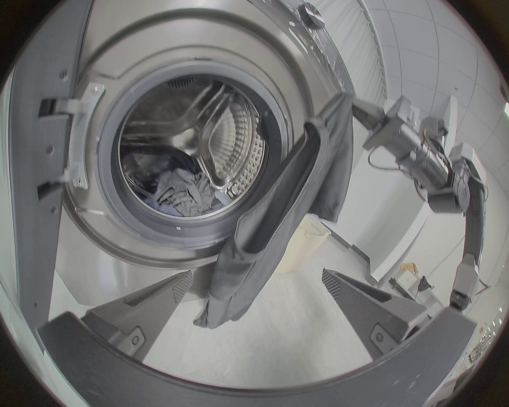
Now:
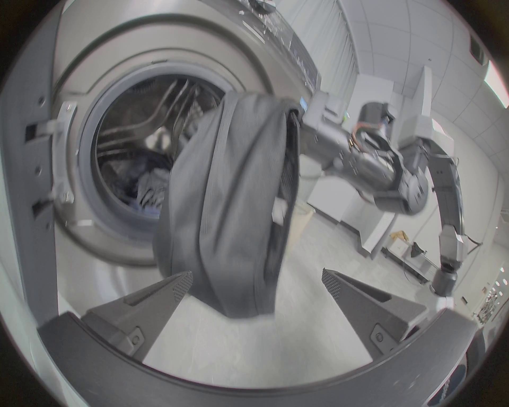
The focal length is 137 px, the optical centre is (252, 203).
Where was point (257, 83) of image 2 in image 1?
[298, 98]
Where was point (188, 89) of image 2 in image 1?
[222, 95]
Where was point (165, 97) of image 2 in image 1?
[198, 98]
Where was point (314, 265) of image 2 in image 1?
[319, 287]
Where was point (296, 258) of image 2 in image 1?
[303, 278]
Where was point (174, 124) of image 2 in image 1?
[203, 127]
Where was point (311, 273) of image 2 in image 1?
[316, 294]
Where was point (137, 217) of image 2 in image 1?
[153, 213]
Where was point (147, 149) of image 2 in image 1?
[173, 148]
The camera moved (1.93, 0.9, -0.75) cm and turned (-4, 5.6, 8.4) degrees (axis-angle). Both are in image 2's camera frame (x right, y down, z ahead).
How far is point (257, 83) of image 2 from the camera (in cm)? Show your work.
Match in image 1: (298, 98)
Lens distortion: too large to triangulate
Estimated depth ≈ 20.8 cm
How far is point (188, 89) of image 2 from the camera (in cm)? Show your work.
Match in image 1: (222, 95)
Lens distortion: too large to triangulate
Estimated depth ≈ 34.1 cm
